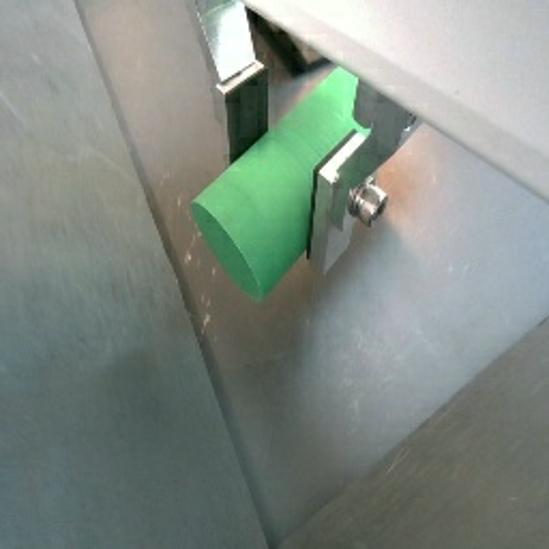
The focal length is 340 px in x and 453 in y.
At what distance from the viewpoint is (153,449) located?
0.409 ft

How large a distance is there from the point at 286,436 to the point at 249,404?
0.070 ft

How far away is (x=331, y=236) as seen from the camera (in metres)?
0.12

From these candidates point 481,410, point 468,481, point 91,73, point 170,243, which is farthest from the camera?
point 91,73

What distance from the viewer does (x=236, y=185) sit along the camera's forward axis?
0.12 metres

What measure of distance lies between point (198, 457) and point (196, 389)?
0.03 m

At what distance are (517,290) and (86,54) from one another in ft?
1.07

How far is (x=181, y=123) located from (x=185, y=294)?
0.368 ft

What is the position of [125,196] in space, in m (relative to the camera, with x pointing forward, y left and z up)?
(0.194, 0.083, 0.034)

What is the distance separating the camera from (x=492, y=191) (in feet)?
0.72

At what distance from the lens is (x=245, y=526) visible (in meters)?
0.13

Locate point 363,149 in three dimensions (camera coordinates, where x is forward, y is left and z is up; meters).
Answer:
(0.106, -0.030, 0.030)

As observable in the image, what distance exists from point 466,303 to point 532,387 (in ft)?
0.16

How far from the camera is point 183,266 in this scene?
0.20 meters

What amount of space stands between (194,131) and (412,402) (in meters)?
0.20

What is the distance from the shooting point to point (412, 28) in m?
0.06

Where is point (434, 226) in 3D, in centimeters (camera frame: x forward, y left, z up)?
(20.8, -10.4, 2.2)

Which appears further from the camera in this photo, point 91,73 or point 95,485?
point 91,73

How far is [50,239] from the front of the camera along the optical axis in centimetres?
14.5

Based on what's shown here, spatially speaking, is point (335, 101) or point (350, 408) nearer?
point (335, 101)

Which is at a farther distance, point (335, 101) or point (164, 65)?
point (164, 65)

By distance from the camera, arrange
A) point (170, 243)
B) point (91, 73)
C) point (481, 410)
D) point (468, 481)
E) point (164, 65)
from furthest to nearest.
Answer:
point (164, 65) > point (91, 73) > point (170, 243) > point (481, 410) > point (468, 481)

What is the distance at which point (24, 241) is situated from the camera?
136mm
